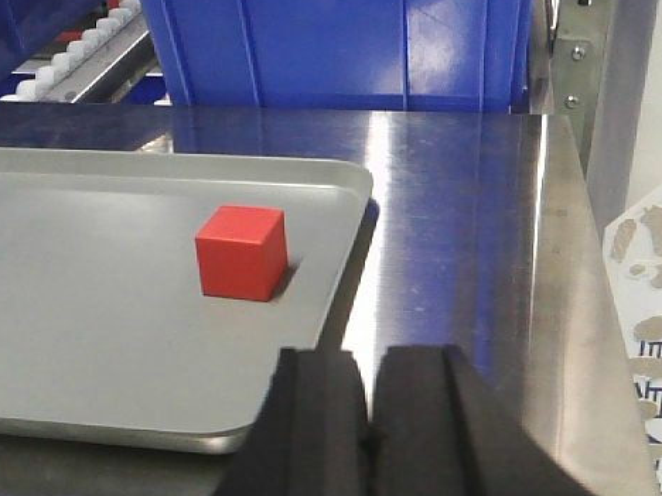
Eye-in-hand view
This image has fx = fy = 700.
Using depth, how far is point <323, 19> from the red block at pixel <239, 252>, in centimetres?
29.8 cm.

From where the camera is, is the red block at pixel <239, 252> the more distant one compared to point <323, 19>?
No.

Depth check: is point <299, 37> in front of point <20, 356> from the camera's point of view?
No.

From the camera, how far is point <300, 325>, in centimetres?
34.0 cm.

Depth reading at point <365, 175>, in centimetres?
44.3 cm.

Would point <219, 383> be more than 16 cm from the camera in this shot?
Yes.

